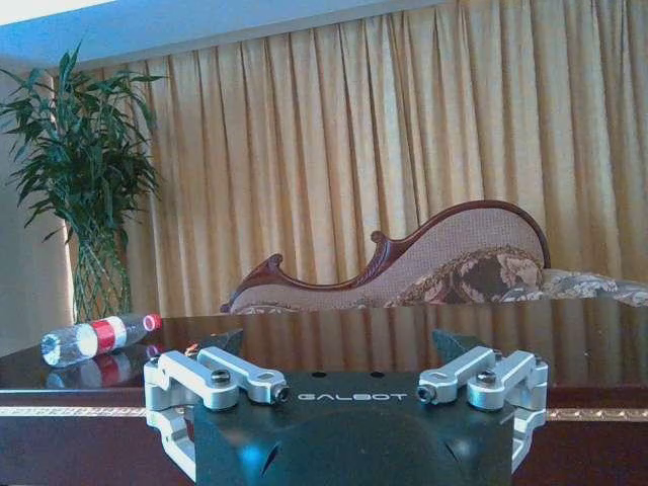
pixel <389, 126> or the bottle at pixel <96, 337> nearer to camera The bottle at pixel <96, 337>
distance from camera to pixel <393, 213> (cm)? Approximately 251.8 centimeters
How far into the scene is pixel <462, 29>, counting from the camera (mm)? Approximately 2467 millimeters
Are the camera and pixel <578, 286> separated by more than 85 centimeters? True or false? True
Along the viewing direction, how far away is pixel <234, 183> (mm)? Approximately 2762 millimeters
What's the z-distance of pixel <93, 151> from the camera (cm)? Approximately 199.5 centimeters
